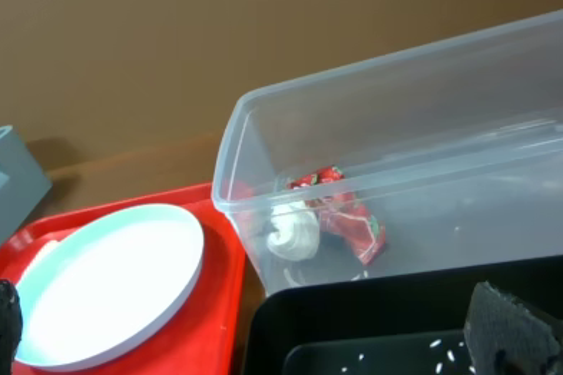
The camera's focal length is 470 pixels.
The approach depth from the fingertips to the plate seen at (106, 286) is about 9.7 inches.
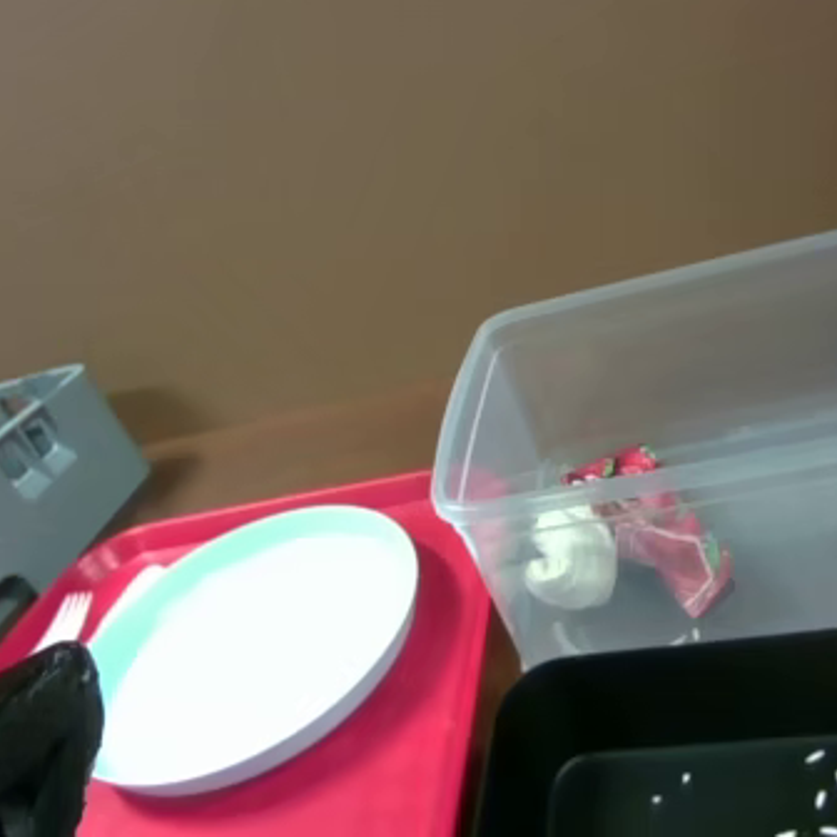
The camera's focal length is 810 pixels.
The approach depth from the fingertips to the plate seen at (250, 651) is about 9.5 inches.
